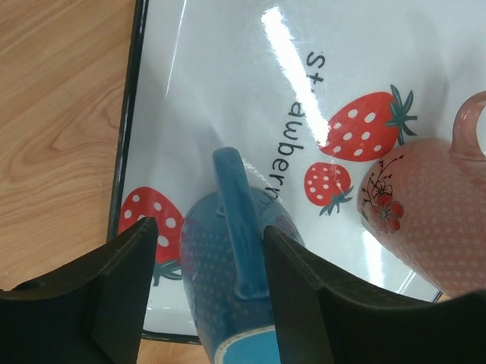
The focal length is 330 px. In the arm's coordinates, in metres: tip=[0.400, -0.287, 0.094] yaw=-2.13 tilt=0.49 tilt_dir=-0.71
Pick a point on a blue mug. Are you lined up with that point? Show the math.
Blue mug: pixel (228, 218)
Going straight down, the gripper lands at: (200, 170)
Error right in the picture ≈ 0.011 m
Error up in the picture ≈ 0.000 m
Picture right, in the arm's axes = (cos(yaw), sin(yaw)) = (cos(-2.13), sin(-2.13)) = (-0.531, -0.848)
Picture up, in the arm's axes = (-sin(yaw), cos(yaw)) = (0.848, -0.531)
Move = error right × picture right + error up × picture up = 0.011 × (-0.531, -0.848) + 0.000 × (0.848, -0.531) = (-0.006, -0.009) m
New position = tip + move = (0.400, -0.287) + (-0.006, -0.009) = (0.394, -0.296) m
Distance to move = √((-0.006)² + (-0.009)²) = 0.011 m
Lined up (within 0.02 m)? 0.011 < 0.02, so yes
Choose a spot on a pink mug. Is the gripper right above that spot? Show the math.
Pink mug: pixel (440, 200)
Going straight down, the gripper lands at: (200, 170)
Error right in the picture ≈ 0.127 m
Error up in the picture ≈ 0.002 m
Picture right, in the arm's axes = (cos(yaw), sin(yaw)) = (cos(-2.13), sin(-2.13)) = (-0.531, -0.848)
Picture up, in the arm's axes = (-sin(yaw), cos(yaw)) = (0.848, -0.531)
Move = error right × picture right + error up × picture up = 0.127 × (-0.531, -0.848) + 0.002 × (0.848, -0.531) = (-0.066, -0.109) m
New position = tip + move = (0.400, -0.287) + (-0.066, -0.109) = (0.334, -0.396) m
Distance to move = √((-0.066)² + (-0.109)²) = 0.127 m
Lined up (within 0.02 m)? 0.127 ≥ 0.02, so no
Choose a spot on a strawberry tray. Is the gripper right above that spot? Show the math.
Strawberry tray: pixel (266, 77)
Going straight down, the gripper lands at: (200, 170)
Error right in the picture ≈ 0.038 m
Error up in the picture ≈ 0.059 m
Picture right, in the arm's axes = (cos(yaw), sin(yaw)) = (cos(-2.13), sin(-2.13)) = (-0.531, -0.848)
Picture up, in the arm's axes = (-sin(yaw), cos(yaw)) = (0.848, -0.531)
Move = error right × picture right + error up × picture up = 0.038 × (-0.531, -0.848) + 0.059 × (0.848, -0.531) = (0.030, -0.064) m
New position = tip + move = (0.400, -0.287) + (0.030, -0.064) = (0.430, -0.351) m
Distance to move = √(0.030² + (-0.064)²) = 0.071 m
Lined up (within 0.02 m)? 0.071 ≥ 0.02, so no
